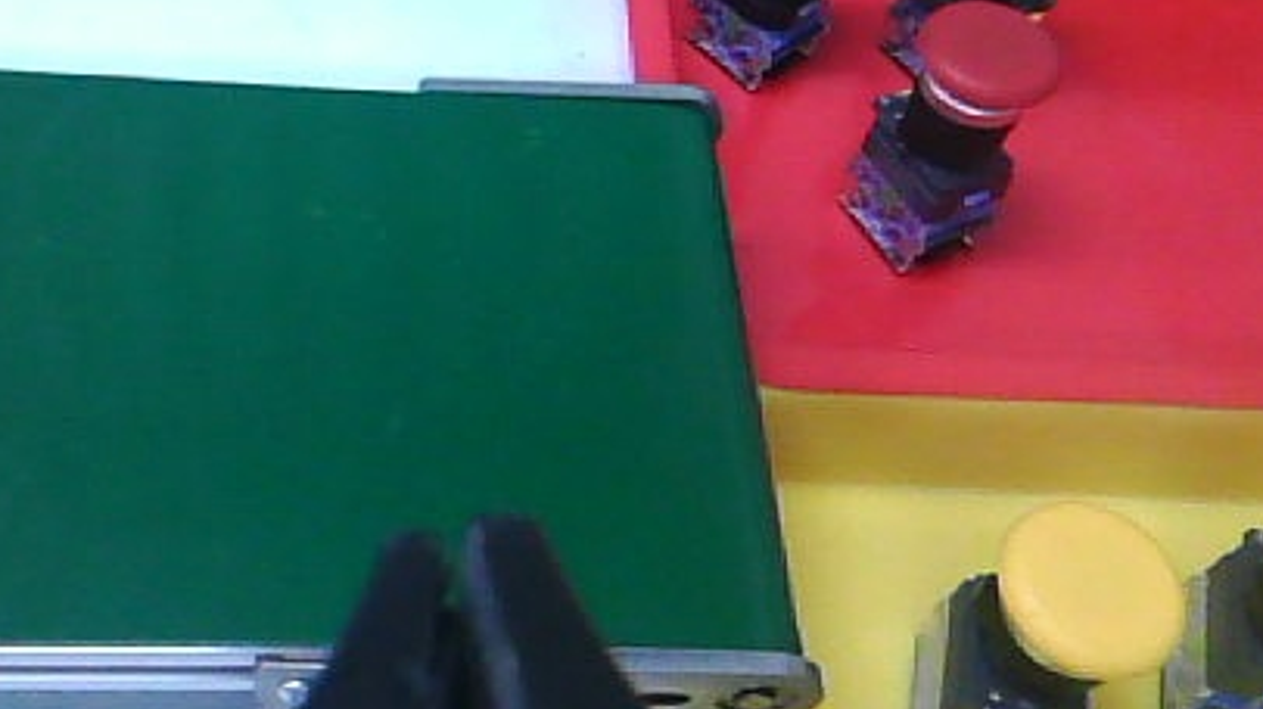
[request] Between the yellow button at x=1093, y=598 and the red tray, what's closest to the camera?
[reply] Looks like the yellow button.
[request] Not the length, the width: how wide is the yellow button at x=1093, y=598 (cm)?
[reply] I'd say 3.6 cm.
